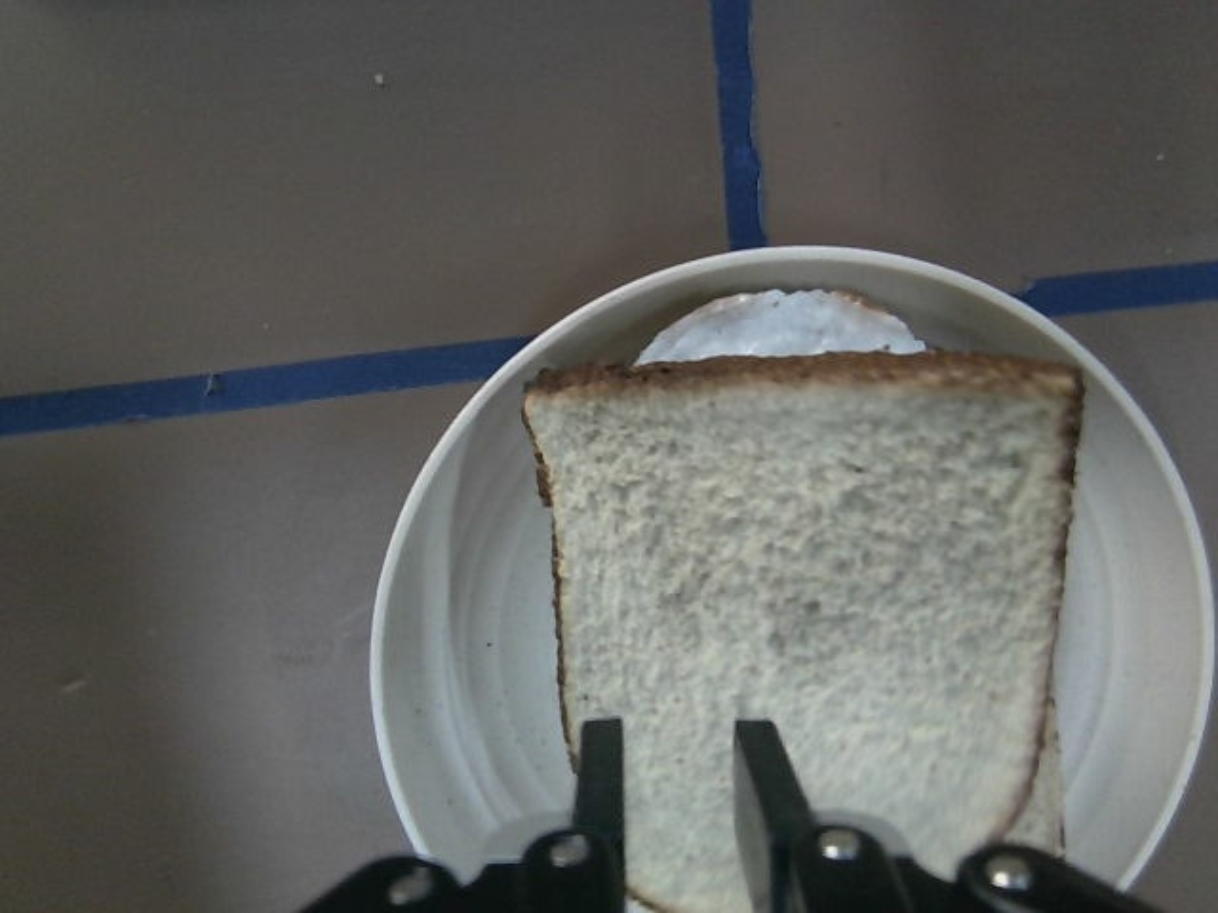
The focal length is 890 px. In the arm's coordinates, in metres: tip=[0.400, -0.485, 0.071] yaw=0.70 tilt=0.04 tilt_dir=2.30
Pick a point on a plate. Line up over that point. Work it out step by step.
Plate: pixel (471, 746)
Going straight down, the gripper lands at: (667, 709)
Error right in the picture ≈ -0.049 m
Error up in the picture ≈ -0.020 m
Picture right, in the arm's axes = (cos(yaw), sin(yaw)) = (cos(0.70), sin(0.70)) = (0.765, 0.644)
Picture up, in the arm's axes = (-sin(yaw), cos(yaw)) = (-0.644, 0.765)
Move = error right × picture right + error up × picture up = -0.049 × (0.765, 0.644) + (-0.020) × (-0.644, 0.765) = (-0.025, -0.047) m
New position = tip + move = (0.400, -0.485) + (-0.025, -0.047) = (0.375, -0.532) m
Length of the move = √((-0.025)² + (-0.047)²) = 0.053 m
Lined up before moving (within 0.02 m)? 0.053 ≥ 0.02, so no
